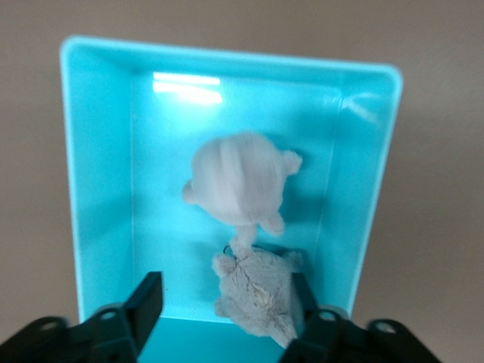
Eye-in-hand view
<question>how much up/down does the arm need to go, in the tool frame, to face the plush seen at 240,172 straight on
a. 6.6 centimeters down
b. 6.6 centimeters up</question>
<answer>b</answer>
<question>Before grasping the blue container seen at 144,103, does the gripper need to go left?
a. Yes
b. No</question>
<answer>a</answer>
<question>Along the approach direction, how far is the plush seen at 240,172 past the fingertips?
a. 14.4 centimeters
b. 7.8 centimeters</question>
<answer>b</answer>
<question>Project the fingertip-to-blue container seen at 144,103 vector onto the approach axis: how long is it?
a. 26.3 centimeters
b. 44.5 centimeters
c. 75.2 centimeters
d. 15.6 centimeters</question>
<answer>d</answer>
<question>Using the camera on my hand, how far up or down is the blue container seen at 144,103 from where I point?
a. 13.4 centimeters down
b. 13.4 centimeters up</question>
<answer>b</answer>
